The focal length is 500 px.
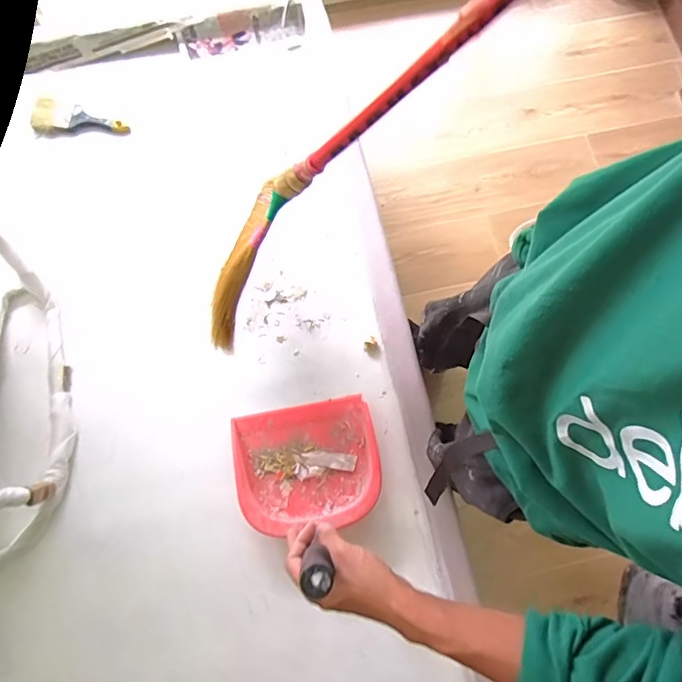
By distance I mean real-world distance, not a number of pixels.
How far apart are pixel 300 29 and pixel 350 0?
0.68 m

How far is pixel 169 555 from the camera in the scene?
0.93 meters

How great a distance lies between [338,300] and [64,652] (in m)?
0.82

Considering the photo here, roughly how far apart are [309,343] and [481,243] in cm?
69.2

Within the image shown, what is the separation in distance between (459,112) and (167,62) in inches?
34.08

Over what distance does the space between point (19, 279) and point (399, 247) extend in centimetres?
95.3

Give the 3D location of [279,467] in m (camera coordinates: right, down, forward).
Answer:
(-0.119, 0.244, 0.976)

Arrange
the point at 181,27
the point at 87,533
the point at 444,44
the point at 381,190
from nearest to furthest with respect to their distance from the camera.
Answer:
the point at 444,44
the point at 87,533
the point at 181,27
the point at 381,190

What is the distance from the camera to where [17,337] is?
3.403ft

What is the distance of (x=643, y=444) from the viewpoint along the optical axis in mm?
312

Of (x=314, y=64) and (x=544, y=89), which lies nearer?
(x=314, y=64)

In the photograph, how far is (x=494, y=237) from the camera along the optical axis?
1.47m

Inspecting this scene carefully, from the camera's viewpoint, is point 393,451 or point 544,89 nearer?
point 393,451

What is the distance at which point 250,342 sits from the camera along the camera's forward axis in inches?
41.46

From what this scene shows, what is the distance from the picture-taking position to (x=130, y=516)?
0.94 meters

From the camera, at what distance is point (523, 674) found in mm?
400

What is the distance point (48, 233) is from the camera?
41.41 inches

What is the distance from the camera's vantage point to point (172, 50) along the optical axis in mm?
1182

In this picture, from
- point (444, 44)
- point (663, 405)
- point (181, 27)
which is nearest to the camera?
point (663, 405)

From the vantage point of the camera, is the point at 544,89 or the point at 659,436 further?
the point at 544,89

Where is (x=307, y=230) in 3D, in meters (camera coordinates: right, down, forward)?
(-0.073, -0.243, 1.107)

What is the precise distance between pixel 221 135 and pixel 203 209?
0.19 m

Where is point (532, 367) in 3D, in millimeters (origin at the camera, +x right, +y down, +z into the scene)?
(144, 20, 381)
